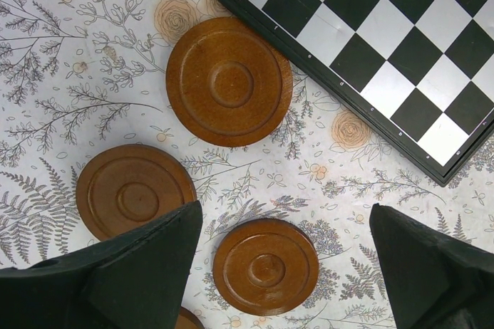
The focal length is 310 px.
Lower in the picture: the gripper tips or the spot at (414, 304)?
The spot at (414, 304).
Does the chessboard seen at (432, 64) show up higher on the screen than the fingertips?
Yes.
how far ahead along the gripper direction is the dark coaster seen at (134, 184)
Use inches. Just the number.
3.8
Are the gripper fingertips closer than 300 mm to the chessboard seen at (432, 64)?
Yes.
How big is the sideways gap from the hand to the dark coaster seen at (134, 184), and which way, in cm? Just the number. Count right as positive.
-14.5
